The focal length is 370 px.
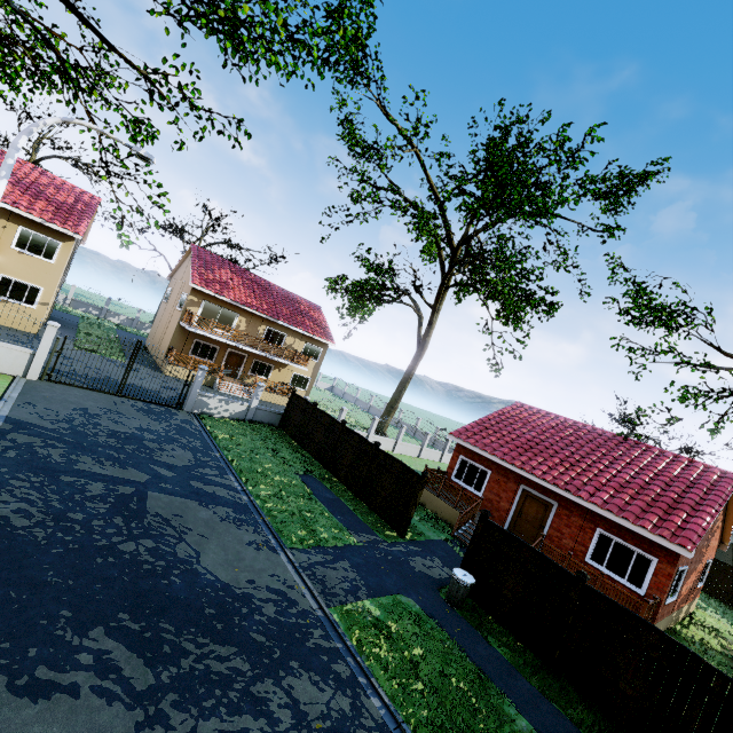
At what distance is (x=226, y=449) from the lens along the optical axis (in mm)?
16188

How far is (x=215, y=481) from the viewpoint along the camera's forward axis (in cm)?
1273

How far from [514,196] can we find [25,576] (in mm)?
22039

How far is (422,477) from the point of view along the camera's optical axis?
13.8 m

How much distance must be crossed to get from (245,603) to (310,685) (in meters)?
2.14

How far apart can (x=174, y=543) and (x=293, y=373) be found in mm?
25564

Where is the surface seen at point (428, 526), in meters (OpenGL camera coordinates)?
(2.71, -6.93, -15.89)

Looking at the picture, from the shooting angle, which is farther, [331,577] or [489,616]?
[489,616]

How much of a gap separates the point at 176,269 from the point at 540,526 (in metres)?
35.0

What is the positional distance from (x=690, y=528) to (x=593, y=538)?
10.2 ft

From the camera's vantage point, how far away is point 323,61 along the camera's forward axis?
25609mm

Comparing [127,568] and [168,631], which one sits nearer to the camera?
[168,631]

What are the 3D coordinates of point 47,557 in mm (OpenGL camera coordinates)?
(-6055, -3620, -6957)

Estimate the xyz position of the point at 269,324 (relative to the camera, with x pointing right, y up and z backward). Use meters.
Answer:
(-8.33, 3.60, -31.56)

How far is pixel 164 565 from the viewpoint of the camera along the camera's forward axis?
26.0 ft

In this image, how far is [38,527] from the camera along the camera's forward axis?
7590mm

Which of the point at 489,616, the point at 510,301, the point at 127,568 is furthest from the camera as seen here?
the point at 510,301

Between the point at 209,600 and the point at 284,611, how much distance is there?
1.62 meters

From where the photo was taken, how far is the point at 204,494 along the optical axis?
11.6m

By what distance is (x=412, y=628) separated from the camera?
8.96m

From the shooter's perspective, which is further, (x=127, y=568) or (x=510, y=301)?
(x=510, y=301)

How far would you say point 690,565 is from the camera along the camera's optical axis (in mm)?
14547

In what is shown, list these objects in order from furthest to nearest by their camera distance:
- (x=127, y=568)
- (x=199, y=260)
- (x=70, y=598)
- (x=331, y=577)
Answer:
1. (x=199, y=260)
2. (x=331, y=577)
3. (x=127, y=568)
4. (x=70, y=598)
